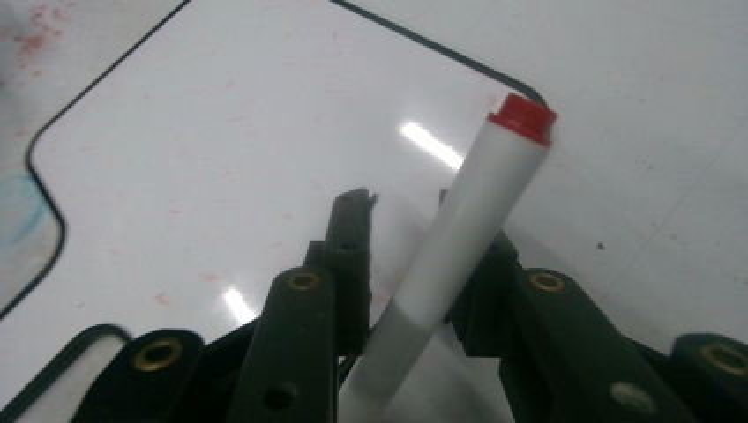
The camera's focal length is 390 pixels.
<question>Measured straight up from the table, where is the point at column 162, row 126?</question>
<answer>Approximately 0.0 inches</answer>
